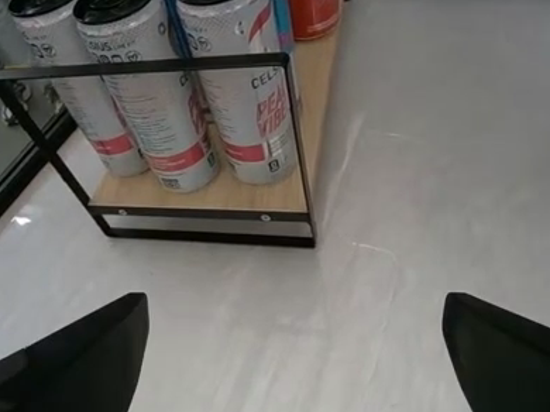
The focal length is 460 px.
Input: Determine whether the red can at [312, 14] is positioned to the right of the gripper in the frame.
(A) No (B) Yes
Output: B
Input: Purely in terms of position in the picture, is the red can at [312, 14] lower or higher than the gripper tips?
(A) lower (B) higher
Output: B
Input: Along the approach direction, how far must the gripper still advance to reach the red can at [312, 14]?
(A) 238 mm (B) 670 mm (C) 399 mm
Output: C
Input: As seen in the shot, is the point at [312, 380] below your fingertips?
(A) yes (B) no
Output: A
